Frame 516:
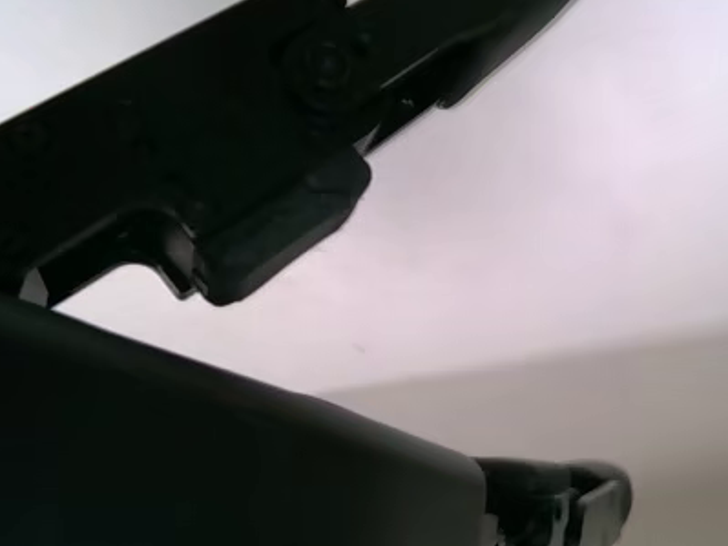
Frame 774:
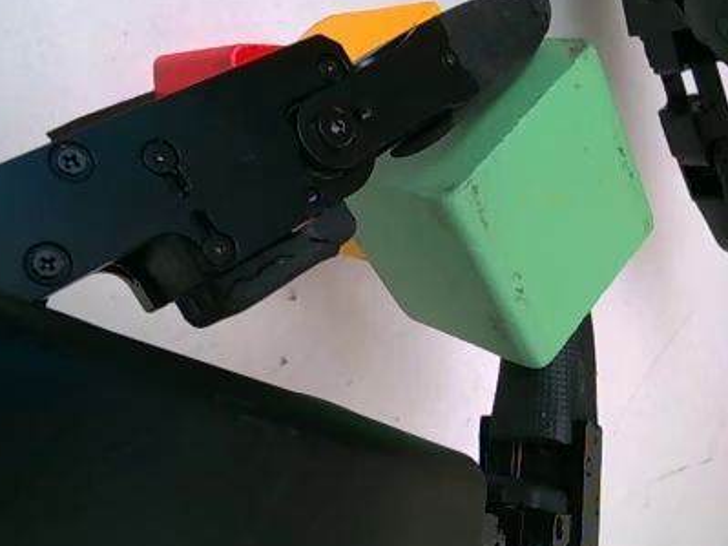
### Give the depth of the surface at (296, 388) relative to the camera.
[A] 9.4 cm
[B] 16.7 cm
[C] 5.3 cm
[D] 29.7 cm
D

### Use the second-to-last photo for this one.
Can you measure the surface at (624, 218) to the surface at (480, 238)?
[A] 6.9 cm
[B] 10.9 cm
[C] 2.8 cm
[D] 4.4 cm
B

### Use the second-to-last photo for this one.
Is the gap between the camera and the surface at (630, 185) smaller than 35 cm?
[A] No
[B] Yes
A

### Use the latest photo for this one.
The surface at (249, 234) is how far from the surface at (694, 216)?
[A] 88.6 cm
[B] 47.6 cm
B

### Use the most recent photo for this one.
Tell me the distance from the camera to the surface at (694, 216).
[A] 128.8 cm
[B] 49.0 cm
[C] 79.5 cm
B

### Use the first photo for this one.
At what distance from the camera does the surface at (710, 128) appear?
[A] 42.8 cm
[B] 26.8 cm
A

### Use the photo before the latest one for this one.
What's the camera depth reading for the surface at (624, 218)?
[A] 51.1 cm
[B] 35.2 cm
A

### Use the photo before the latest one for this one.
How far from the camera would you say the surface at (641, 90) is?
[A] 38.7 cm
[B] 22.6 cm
A

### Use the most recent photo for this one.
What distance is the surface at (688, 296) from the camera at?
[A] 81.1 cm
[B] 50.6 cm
B

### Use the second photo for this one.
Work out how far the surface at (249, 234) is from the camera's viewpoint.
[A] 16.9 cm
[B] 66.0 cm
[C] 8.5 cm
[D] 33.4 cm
C

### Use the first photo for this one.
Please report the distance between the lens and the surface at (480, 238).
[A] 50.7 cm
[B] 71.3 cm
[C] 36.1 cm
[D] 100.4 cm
A

